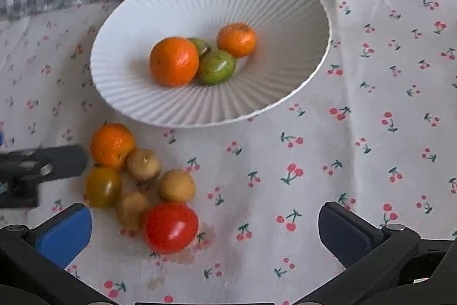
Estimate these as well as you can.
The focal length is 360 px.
1. Jaw opening for the red tomato located at 171,224 (m)?
0.037
2. What's the depth to the cherry-print cloth located at 425,122 (m)?
0.251
3. Which one's further back, the white ribbed plate located at 195,1 or the red tomato located at 171,224?
white ribbed plate
